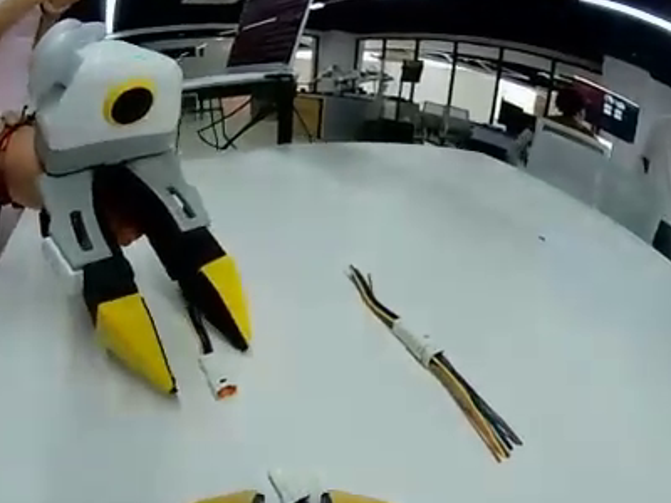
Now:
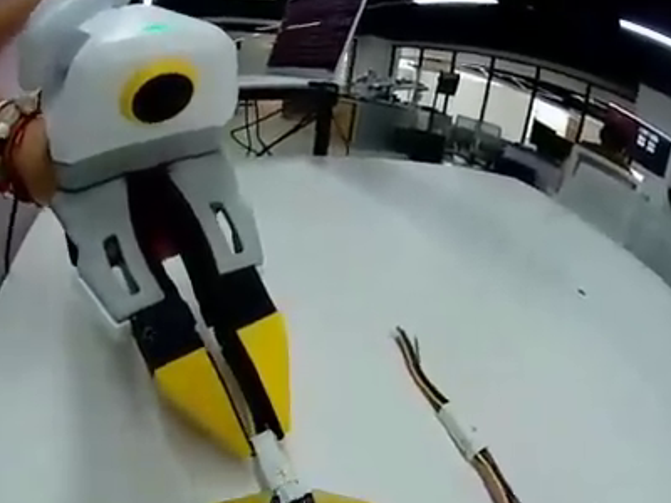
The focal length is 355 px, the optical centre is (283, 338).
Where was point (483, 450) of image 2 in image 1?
[438, 354]
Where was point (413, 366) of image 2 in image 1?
[366, 294]
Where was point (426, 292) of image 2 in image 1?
[380, 241]
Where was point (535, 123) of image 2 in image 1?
[503, 103]
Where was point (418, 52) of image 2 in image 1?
[381, 44]
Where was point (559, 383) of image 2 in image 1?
[518, 307]
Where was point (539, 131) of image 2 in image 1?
[507, 111]
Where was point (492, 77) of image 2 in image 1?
[456, 62]
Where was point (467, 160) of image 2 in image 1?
[436, 144]
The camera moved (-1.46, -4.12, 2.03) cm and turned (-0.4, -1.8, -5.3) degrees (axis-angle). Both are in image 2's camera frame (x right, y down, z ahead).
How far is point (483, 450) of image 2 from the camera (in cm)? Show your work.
In image 1: (438, 354)
Lens distortion: too large to triangulate
Depth ~ 15.5 cm
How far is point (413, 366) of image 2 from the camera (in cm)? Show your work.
In image 1: (366, 294)
Lens distortion: too large to triangulate
Depth ~ 20.7 cm
